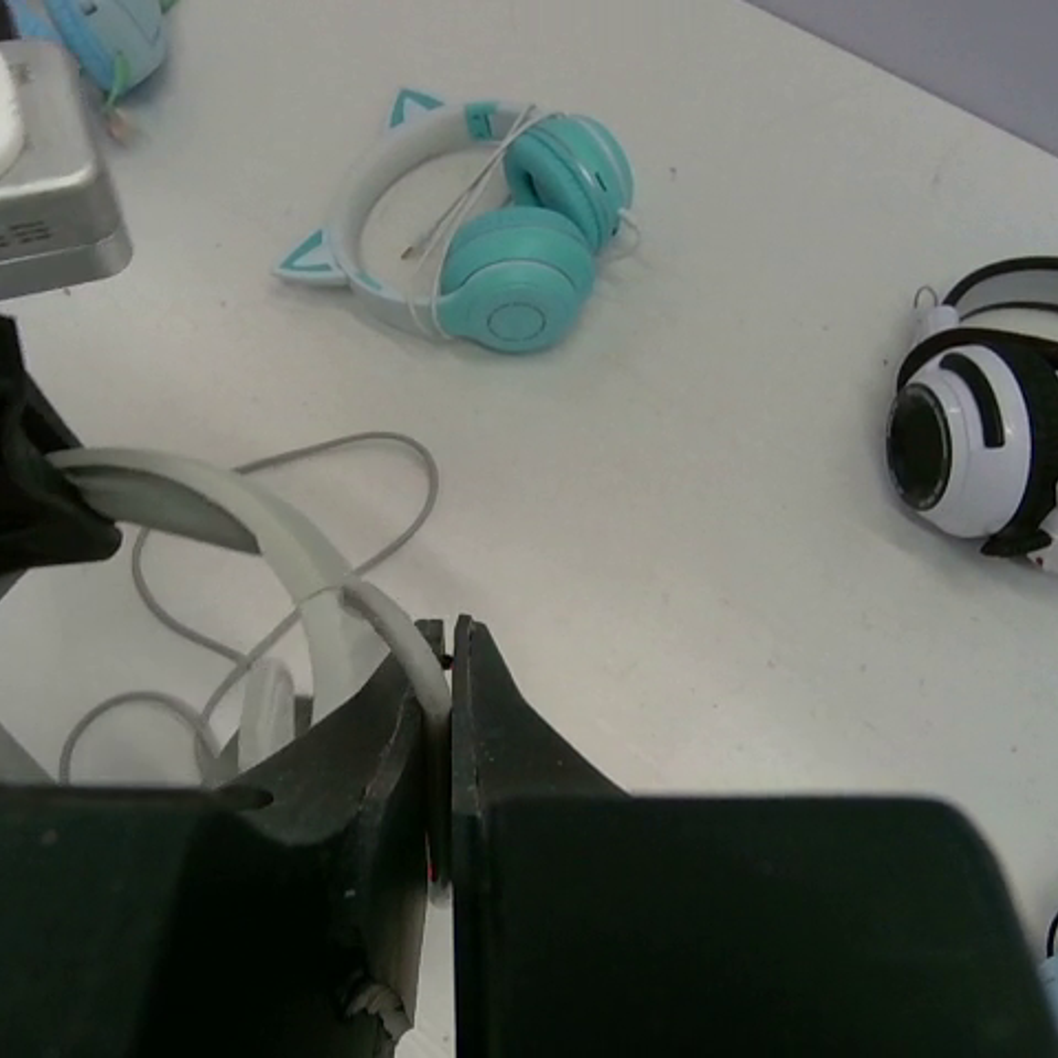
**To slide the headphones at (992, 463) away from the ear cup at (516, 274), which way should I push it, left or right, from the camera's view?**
right

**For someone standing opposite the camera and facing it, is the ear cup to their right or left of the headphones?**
right

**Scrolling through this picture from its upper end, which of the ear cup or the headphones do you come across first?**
the ear cup

